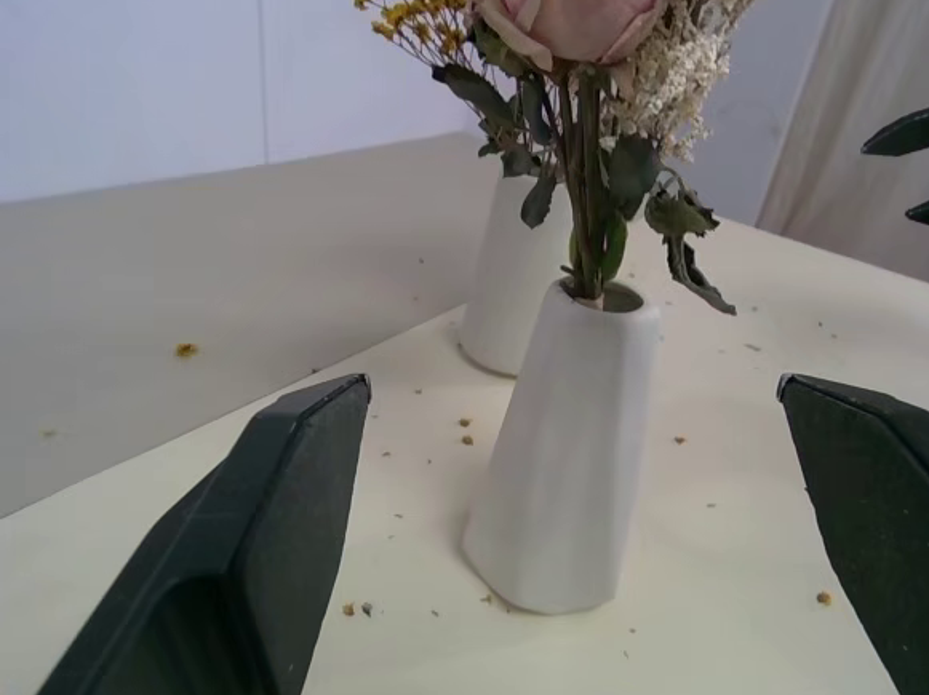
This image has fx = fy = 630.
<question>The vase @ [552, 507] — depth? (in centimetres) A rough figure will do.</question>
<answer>approx. 26 cm</answer>
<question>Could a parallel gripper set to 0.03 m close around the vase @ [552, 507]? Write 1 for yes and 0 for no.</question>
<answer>0</answer>
